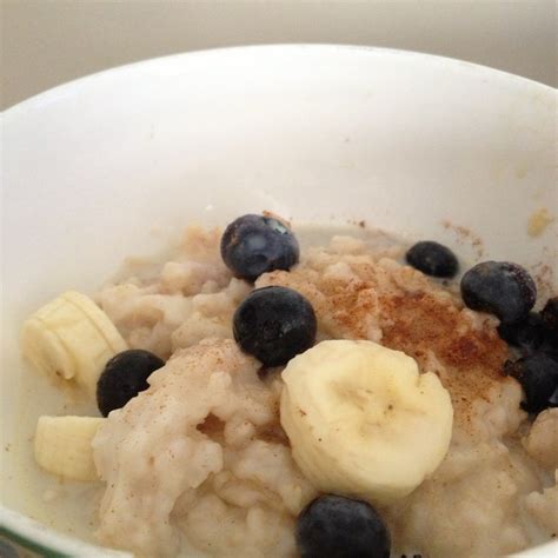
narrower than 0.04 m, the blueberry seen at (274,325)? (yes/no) yes
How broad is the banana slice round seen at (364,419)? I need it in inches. 1.2 in
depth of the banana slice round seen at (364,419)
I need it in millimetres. 205 mm
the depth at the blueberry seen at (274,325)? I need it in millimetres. 218 mm
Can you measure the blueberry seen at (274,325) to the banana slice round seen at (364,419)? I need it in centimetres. 2.5 cm
